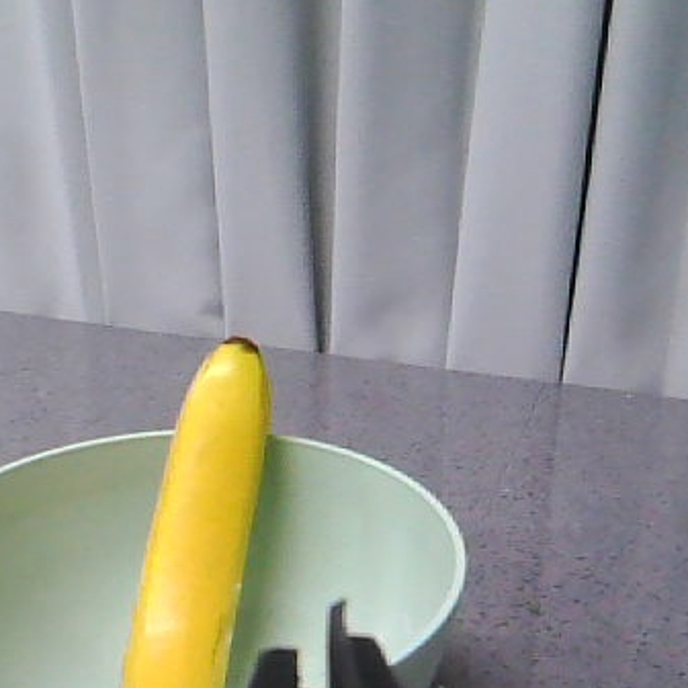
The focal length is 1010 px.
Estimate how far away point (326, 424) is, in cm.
70.0
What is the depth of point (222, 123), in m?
0.78
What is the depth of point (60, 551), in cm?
42.6
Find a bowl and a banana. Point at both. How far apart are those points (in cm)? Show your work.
Bowl: at (7, 590), depth ≈ 40.5 cm
Banana: at (175, 668), depth ≈ 36.7 cm
Offset in the image plane ≈ 7.6 cm
Depth offset = 40.5 - 36.7 = 3.8 cm
Total distance = √(offset in the image plane² + depth offset²) = √(7.6² + 3.8²) = 8.5 cm
